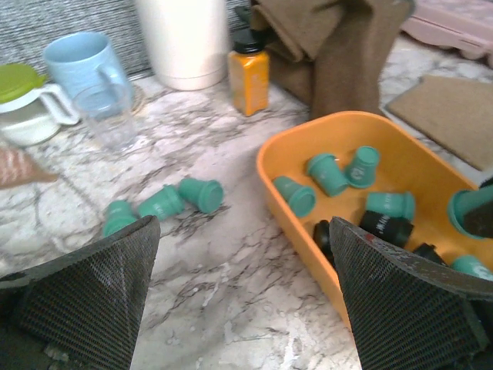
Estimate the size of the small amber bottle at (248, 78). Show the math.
True size ≈ 11.1 cm
Edge pixels: (248, 29), (248, 116)
Size in the image = 116 − 29 = 87 px
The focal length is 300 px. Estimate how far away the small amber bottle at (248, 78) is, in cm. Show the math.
Distance = focal length × true size / size in the image = 300 × 11.1 / 87 = 38.3 cm
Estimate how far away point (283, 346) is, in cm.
24.7
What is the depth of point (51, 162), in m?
0.40
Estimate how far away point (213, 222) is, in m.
0.33
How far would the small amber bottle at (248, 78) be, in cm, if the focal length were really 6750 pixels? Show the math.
Distance = focal length × true size / size in the image = 6750 × 11.1 / 87 = 861.2 cm
